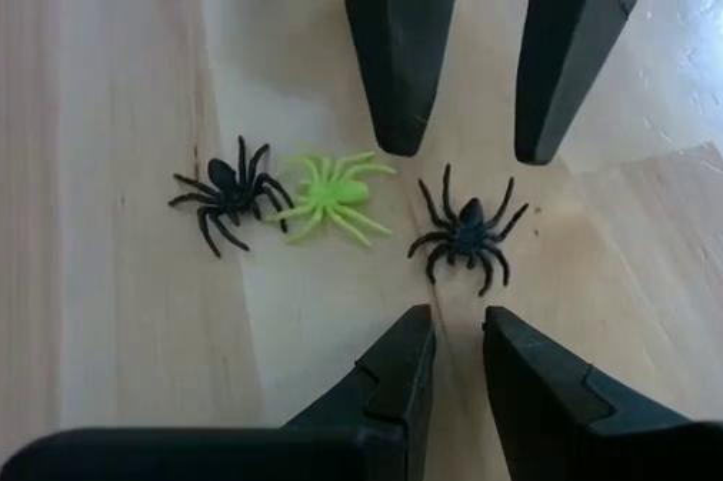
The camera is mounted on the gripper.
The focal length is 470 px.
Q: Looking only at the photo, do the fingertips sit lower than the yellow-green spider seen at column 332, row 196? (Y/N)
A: Y.
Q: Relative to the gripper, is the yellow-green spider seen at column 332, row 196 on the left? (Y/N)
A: Y
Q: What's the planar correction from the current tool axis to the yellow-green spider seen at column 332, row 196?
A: The gripper should go 0.034 m left and 0.028 m up.
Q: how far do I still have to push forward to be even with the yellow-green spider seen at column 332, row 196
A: About 0.022 m along the axis.
